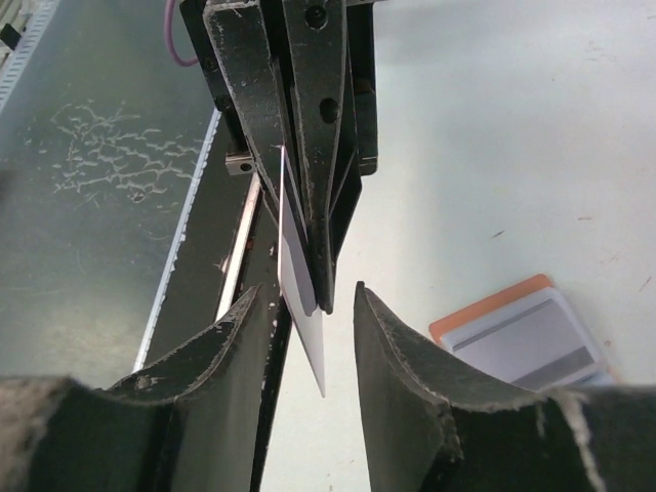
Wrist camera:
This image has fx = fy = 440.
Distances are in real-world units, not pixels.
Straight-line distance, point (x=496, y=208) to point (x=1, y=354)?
I get 0.505 m.
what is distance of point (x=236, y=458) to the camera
I'd say 0.088 m.
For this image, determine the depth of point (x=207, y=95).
Point (x=207, y=95) sits about 0.521 m away.
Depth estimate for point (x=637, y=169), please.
Roughly 0.385 m from the viewpoint.
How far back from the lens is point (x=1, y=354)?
That's 0.436 m.
